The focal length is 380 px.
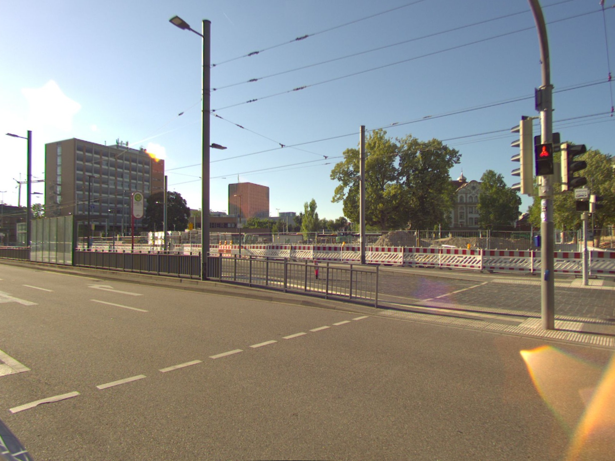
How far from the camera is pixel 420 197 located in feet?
211

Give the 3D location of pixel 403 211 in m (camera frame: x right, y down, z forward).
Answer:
(16.48, -3.21, 67.05)

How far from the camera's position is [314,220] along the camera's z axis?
60.0 metres

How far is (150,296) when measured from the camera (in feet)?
39.5

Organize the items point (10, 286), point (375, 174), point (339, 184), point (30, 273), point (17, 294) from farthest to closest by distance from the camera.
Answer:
point (339, 184)
point (375, 174)
point (30, 273)
point (10, 286)
point (17, 294)

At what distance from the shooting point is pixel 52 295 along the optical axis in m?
12.2

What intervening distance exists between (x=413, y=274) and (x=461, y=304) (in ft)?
25.1

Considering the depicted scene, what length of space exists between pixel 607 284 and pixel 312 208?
46625mm

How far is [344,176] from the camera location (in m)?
71.8

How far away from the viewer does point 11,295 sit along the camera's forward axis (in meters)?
12.1

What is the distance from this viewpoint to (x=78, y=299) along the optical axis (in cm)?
1105

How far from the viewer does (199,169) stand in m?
12.9

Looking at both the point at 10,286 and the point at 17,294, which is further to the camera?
the point at 10,286

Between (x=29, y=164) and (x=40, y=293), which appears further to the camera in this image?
(x=29, y=164)

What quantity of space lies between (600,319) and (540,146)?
4221mm

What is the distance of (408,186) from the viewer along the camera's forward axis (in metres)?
70.1

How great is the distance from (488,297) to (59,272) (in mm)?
21198

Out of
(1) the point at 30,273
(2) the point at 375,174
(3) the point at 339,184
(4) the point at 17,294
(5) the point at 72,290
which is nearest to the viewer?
(4) the point at 17,294

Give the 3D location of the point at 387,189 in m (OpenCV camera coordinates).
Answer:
(13.21, -6.61, 64.01)

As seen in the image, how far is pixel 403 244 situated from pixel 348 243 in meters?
26.2

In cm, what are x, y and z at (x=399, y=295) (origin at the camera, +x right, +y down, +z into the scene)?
(294, 202, 1243)

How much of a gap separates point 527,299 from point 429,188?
5887cm

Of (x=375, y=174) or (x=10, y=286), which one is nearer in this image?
(x=10, y=286)
